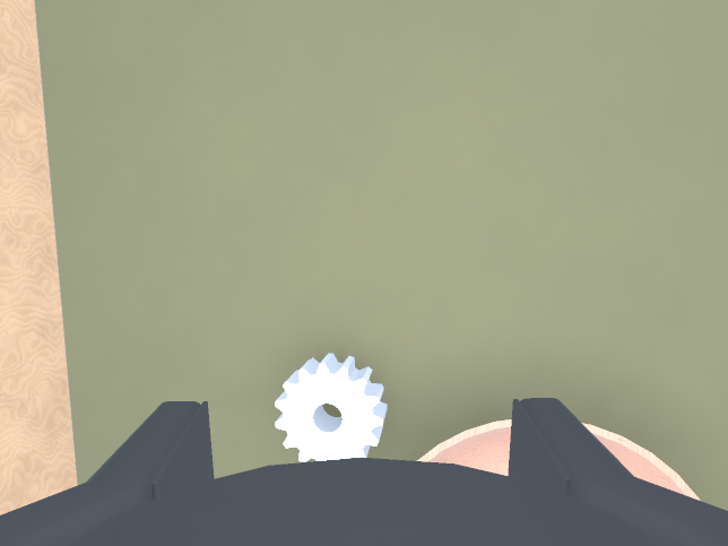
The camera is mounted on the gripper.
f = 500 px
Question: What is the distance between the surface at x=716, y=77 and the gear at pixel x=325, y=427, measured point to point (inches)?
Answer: 8.6 inches

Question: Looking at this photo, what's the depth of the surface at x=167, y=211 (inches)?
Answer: 9.5 inches

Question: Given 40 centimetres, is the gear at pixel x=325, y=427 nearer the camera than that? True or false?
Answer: true

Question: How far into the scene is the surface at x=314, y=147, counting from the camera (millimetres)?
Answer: 227 millimetres

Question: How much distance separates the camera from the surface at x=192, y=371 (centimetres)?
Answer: 24.6 centimetres

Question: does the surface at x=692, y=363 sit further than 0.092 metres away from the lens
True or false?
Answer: true

